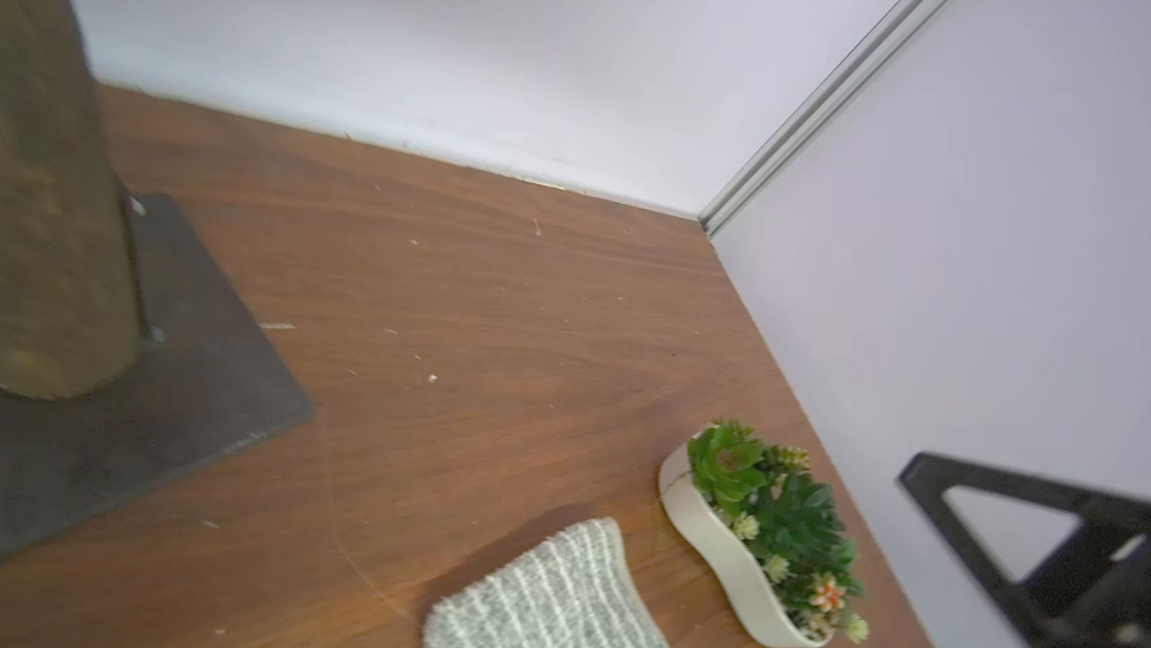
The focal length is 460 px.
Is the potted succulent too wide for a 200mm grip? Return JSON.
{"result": false}

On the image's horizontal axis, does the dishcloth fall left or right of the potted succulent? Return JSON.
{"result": "left"}

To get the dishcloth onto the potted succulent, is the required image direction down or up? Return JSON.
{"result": "up"}

